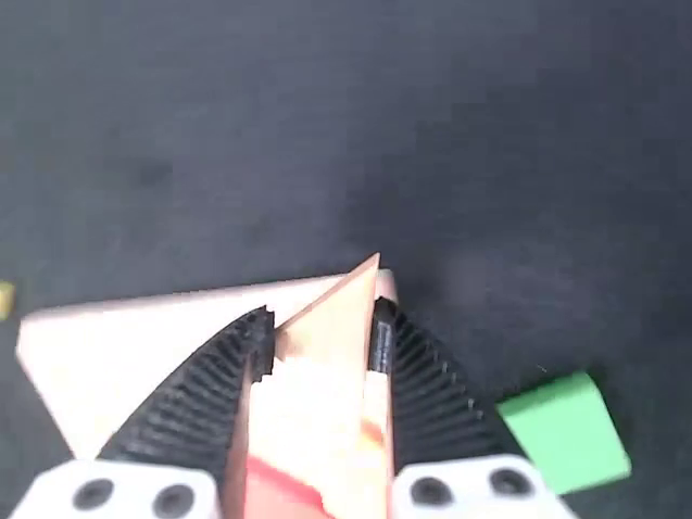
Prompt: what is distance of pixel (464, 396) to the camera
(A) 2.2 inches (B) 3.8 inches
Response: (B) 3.8 inches

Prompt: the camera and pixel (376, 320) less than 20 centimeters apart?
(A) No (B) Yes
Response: (B) Yes

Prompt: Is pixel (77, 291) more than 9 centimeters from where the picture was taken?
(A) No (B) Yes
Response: (B) Yes

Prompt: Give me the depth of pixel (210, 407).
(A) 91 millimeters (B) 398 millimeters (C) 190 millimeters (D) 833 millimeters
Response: (A) 91 millimeters

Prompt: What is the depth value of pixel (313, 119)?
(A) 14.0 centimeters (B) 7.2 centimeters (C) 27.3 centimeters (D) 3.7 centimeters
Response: (A) 14.0 centimeters

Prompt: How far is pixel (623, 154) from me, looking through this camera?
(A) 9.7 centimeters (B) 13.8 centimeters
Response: (B) 13.8 centimeters

